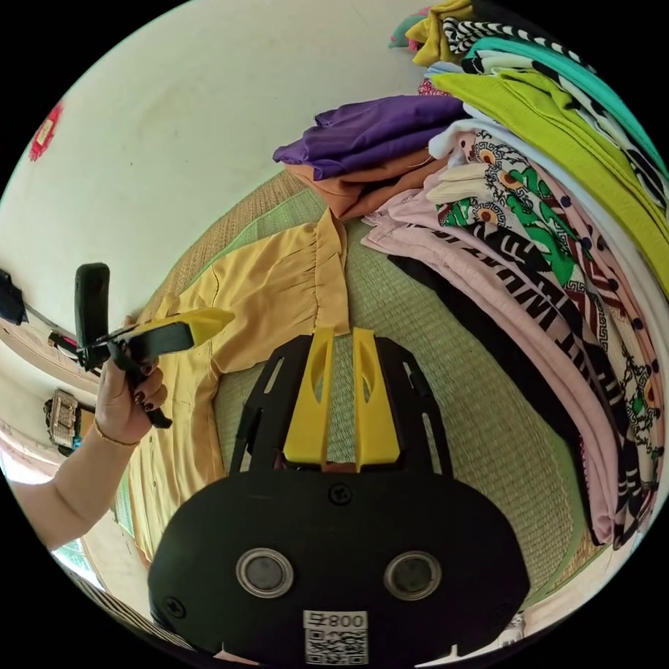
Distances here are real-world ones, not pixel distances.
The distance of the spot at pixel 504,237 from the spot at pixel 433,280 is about 3.4 in.
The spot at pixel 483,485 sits 4.4 in from the camera.
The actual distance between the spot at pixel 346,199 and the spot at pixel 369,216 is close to 1.9 in.
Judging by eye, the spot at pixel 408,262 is 8.6 in from the camera.
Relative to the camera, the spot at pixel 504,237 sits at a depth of 4.5 in.
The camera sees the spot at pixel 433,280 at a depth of 7.6 in.
